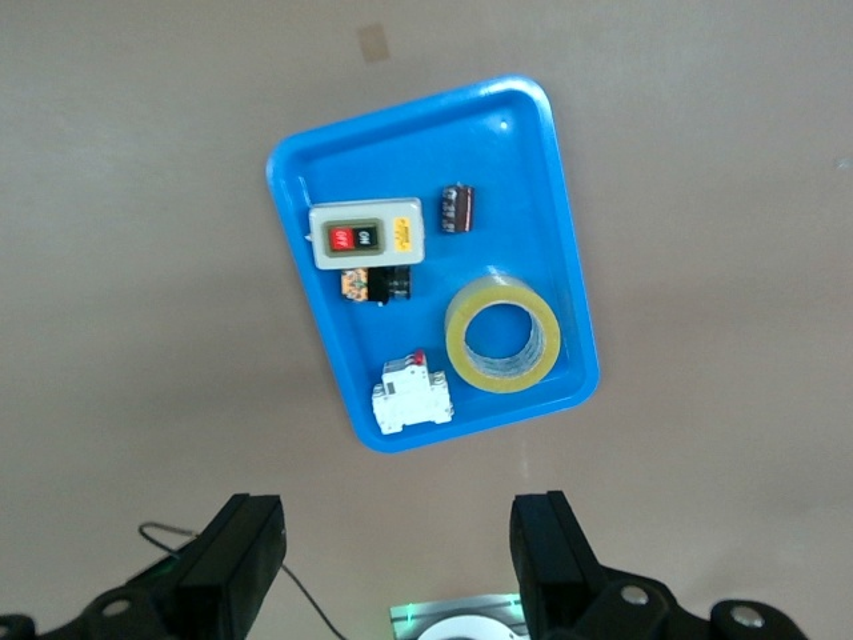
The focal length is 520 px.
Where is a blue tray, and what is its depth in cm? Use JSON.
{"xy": [520, 174], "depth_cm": 49.9}
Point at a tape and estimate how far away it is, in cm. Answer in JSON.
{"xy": [500, 380], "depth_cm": 51.3}
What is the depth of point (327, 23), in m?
0.46
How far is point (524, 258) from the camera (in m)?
0.53
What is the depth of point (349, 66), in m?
0.47
